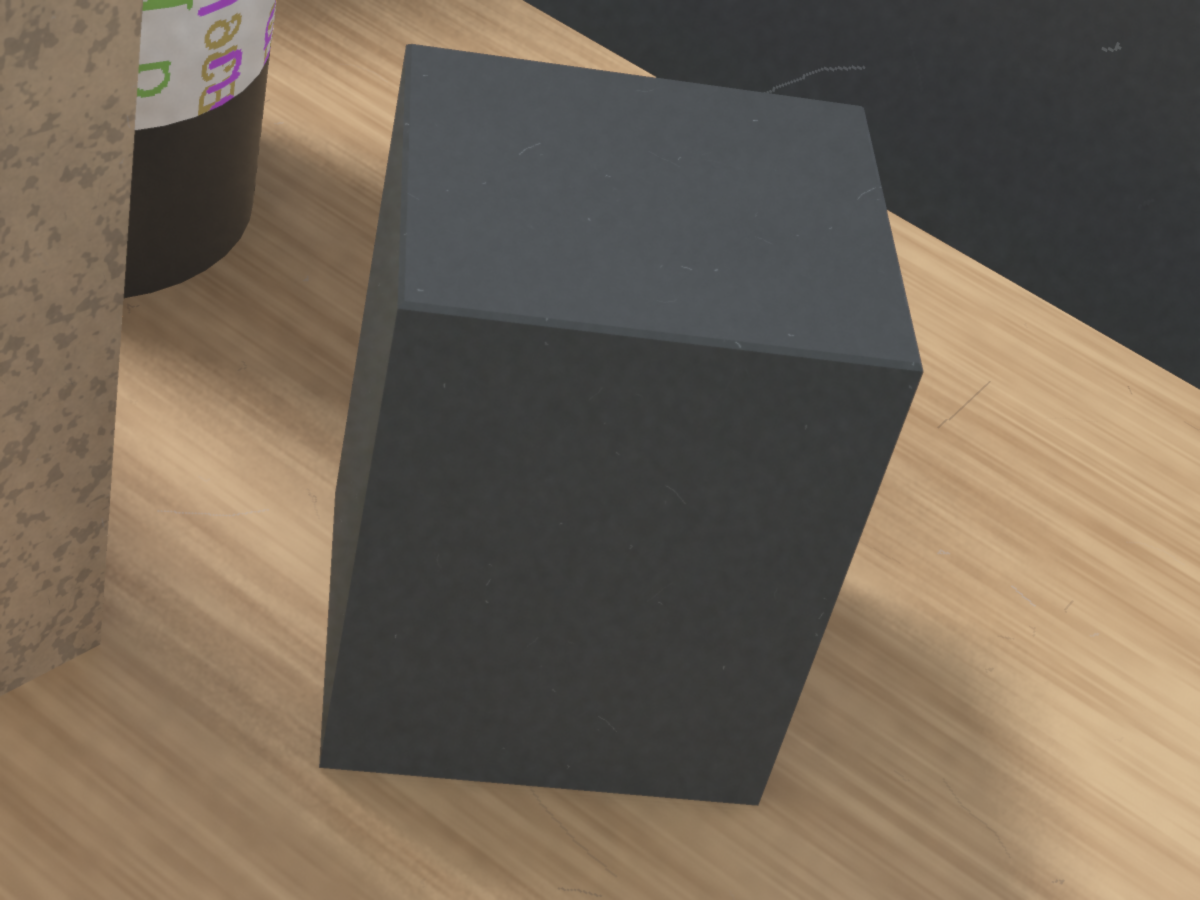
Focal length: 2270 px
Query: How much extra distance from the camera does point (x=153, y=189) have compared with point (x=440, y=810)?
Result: 6.1 cm
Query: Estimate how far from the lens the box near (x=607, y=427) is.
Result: 31.7 cm
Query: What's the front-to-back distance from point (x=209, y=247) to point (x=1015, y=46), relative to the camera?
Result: 10.0 cm
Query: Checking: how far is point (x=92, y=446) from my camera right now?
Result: 34.2 cm
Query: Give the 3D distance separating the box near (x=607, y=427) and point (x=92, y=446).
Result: 8.2 cm
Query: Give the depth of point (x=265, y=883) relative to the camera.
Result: 34.7 cm
